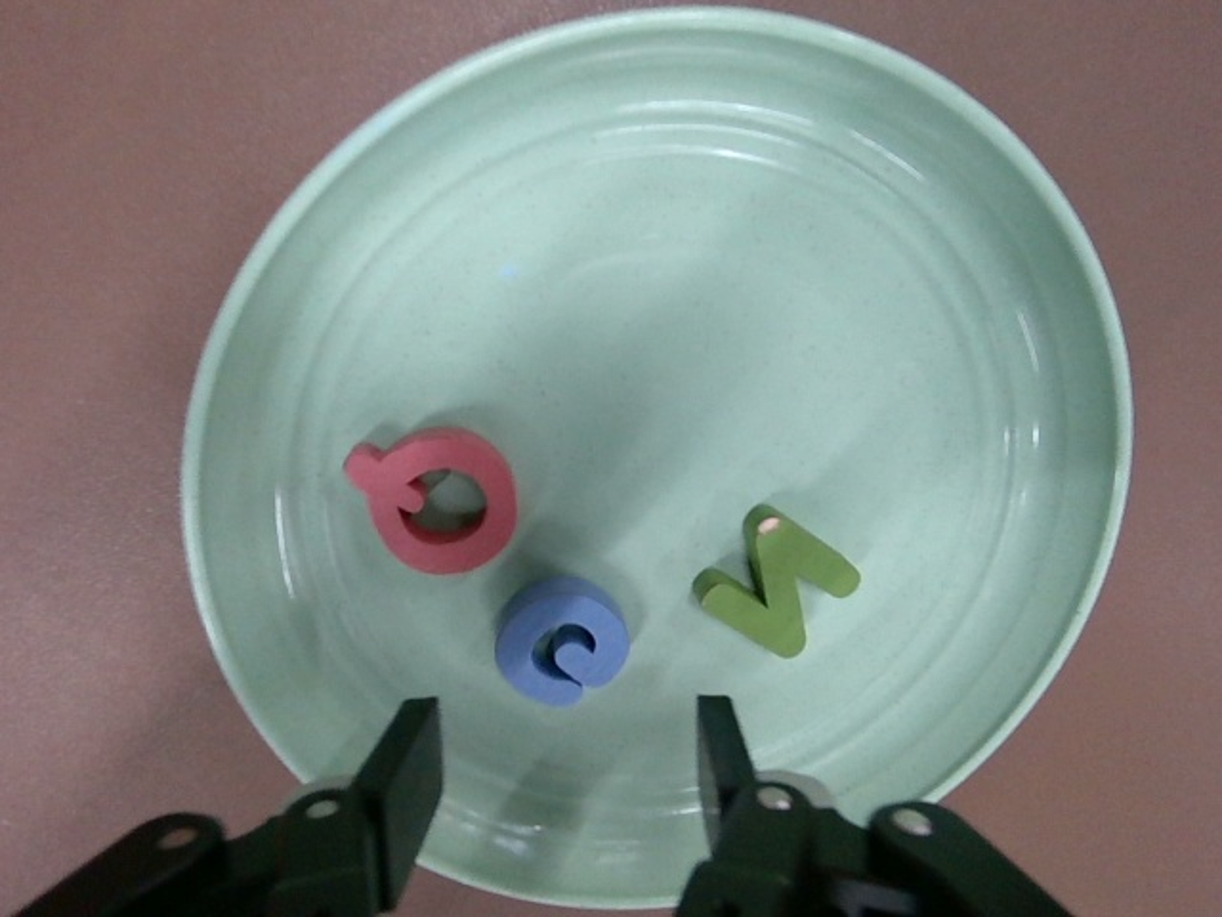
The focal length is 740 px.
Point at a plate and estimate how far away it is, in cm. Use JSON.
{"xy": [718, 262], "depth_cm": 15.8}
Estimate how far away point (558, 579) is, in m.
0.177
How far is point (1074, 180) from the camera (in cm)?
16.5
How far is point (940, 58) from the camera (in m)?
0.154
